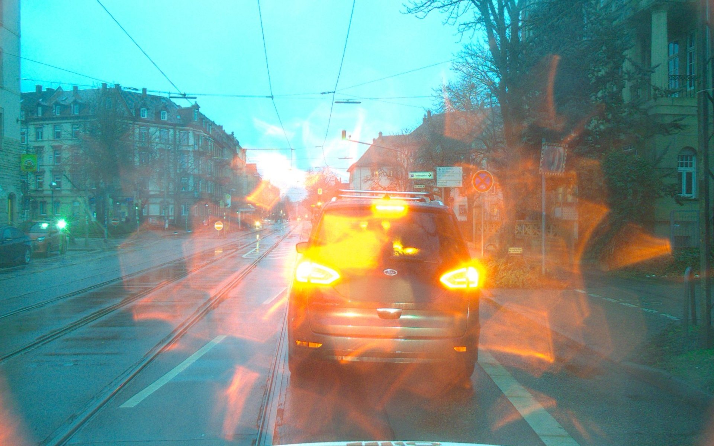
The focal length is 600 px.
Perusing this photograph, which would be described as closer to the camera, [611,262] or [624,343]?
[624,343]

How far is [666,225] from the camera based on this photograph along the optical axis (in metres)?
21.7

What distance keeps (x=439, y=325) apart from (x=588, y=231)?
43.8 ft

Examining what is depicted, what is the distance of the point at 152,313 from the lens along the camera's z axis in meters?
9.67

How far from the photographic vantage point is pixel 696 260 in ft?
52.4

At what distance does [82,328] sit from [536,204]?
21436mm

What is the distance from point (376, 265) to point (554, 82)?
57.3ft

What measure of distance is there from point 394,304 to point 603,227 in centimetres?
1322

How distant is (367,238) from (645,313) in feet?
22.7

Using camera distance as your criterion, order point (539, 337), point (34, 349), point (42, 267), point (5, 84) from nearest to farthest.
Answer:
point (34, 349)
point (539, 337)
point (42, 267)
point (5, 84)

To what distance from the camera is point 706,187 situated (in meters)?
6.60

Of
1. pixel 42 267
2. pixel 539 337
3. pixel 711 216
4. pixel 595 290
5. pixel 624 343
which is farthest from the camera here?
pixel 42 267

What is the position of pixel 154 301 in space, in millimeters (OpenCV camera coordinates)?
(-3913, 1465, 11295)

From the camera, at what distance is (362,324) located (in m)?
5.20

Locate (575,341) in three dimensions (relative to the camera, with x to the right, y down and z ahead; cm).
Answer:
(293, 160, 826)

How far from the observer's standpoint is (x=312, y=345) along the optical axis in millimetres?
4906

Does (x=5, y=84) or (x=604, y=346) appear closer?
(x=604, y=346)

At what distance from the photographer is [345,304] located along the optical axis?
5.16 metres

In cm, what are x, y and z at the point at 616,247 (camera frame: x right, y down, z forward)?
(700, 73, 1656)

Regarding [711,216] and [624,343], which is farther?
[624,343]

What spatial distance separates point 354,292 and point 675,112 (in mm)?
20746

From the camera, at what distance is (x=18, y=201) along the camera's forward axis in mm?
36496

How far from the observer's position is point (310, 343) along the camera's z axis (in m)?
5.24
